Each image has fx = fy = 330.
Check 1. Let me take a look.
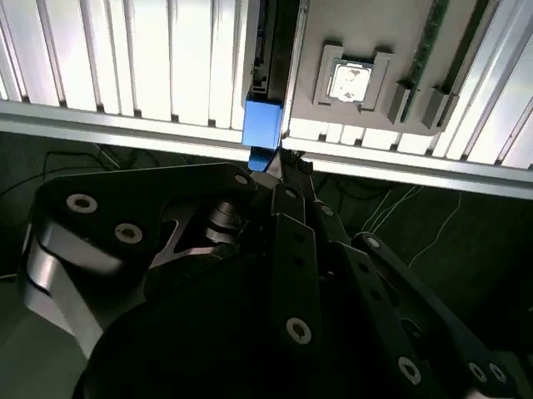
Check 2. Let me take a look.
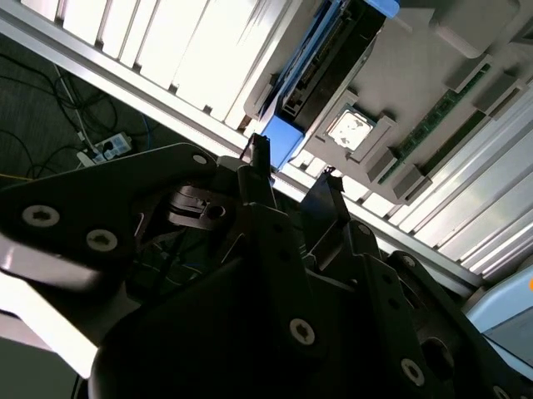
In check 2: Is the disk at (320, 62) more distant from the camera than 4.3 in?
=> yes
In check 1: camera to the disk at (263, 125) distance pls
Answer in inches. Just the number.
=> 7.3
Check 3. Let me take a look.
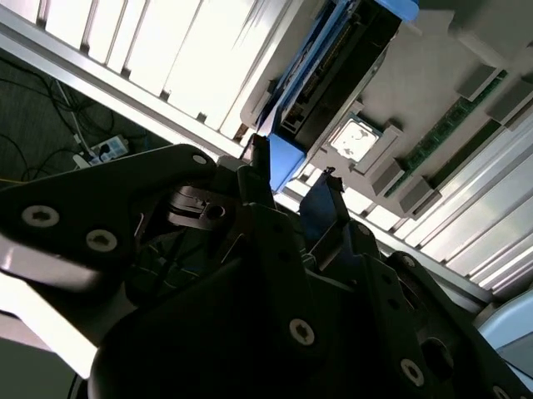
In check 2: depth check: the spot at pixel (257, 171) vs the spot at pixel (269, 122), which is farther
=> spot at pixel (269, 122)
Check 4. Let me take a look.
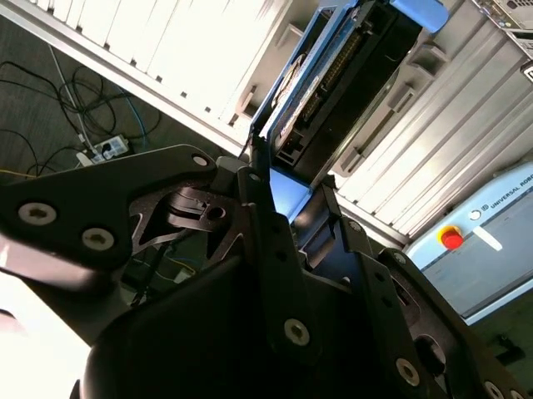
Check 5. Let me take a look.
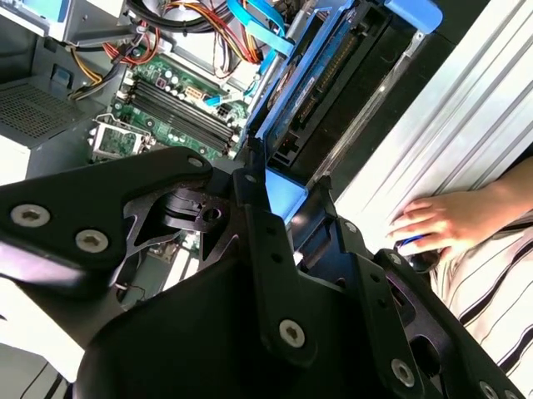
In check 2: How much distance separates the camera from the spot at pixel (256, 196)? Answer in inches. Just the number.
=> 4.2
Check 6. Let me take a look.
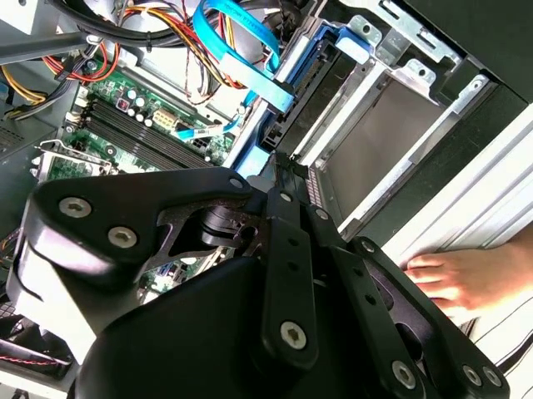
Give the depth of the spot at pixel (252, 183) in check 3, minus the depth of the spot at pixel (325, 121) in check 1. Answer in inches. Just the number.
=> -9.0
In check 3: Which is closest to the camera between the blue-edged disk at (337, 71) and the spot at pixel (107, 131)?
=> blue-edged disk at (337, 71)
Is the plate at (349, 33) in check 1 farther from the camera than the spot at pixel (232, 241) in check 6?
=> yes
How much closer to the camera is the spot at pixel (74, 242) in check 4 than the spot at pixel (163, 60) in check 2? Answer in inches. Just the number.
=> 10.1
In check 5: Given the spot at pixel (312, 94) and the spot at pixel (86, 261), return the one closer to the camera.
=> spot at pixel (86, 261)
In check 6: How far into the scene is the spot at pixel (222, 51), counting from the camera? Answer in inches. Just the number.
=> 5.7
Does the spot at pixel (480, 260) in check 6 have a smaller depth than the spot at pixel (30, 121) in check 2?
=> yes
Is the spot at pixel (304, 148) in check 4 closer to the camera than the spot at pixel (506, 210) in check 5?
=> yes
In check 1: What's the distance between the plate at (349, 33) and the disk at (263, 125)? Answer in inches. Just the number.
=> 6.7
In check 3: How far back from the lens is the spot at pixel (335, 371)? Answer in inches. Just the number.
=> 2.6
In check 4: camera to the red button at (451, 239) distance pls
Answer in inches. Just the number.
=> 20.2
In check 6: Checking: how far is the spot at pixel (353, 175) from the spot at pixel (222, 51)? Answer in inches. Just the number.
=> 6.7
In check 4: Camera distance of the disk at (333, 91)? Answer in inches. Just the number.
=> 5.2
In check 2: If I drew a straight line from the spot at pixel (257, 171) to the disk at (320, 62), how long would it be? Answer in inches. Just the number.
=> 3.2
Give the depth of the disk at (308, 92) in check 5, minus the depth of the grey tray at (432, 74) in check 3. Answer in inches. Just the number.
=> -5.4
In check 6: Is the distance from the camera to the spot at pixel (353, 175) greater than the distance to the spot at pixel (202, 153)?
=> no
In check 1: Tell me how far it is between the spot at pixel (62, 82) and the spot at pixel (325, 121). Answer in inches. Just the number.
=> 10.8
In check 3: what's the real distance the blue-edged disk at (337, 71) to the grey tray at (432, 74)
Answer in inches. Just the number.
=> 7.1
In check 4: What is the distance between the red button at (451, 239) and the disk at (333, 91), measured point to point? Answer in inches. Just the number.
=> 18.8
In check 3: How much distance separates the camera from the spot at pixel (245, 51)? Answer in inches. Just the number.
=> 11.2
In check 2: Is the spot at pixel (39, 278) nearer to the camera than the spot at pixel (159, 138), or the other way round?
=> spot at pixel (39, 278)
